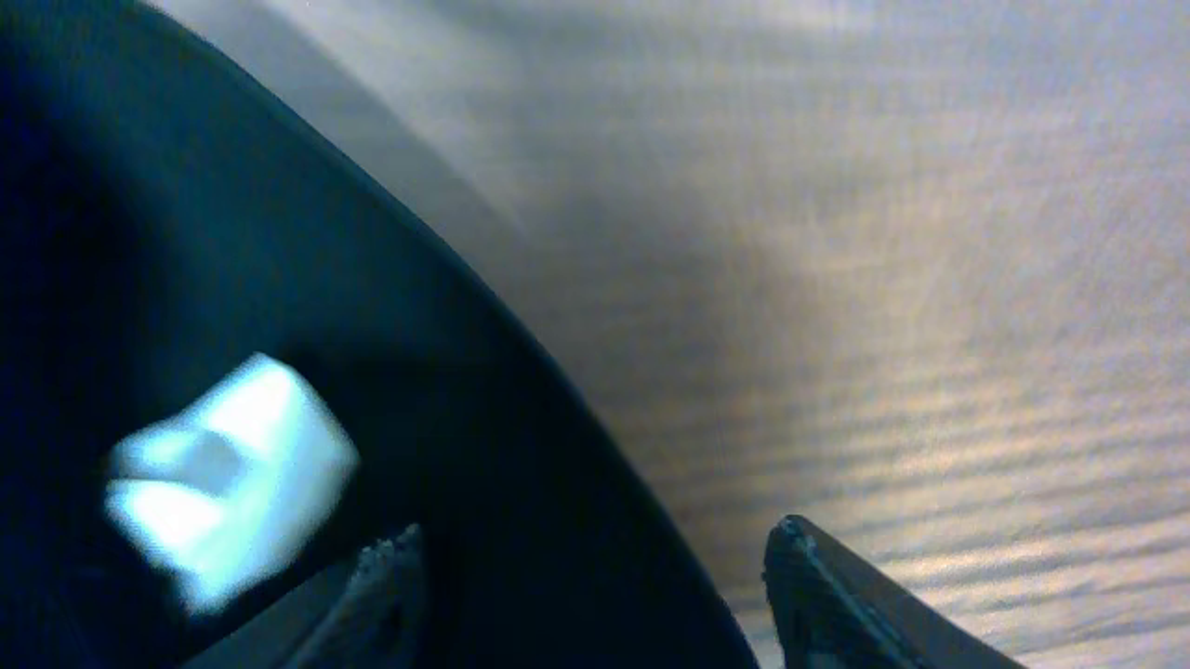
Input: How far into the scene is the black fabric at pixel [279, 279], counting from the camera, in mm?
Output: 128 mm
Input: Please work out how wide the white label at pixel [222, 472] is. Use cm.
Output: 4.5 cm
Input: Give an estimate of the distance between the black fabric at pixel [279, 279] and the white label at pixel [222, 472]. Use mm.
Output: 42 mm
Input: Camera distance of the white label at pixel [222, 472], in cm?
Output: 11.0 cm
